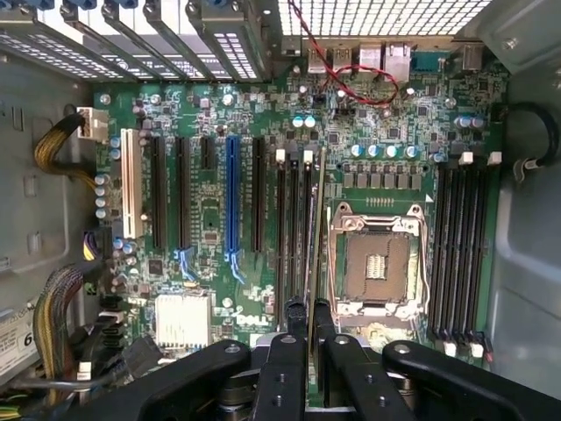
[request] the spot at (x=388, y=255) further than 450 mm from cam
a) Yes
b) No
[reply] b
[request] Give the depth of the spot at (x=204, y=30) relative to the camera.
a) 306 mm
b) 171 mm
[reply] b
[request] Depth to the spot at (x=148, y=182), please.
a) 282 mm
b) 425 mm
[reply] a
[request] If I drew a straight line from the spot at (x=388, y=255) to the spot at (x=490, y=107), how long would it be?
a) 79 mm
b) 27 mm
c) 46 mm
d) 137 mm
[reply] d
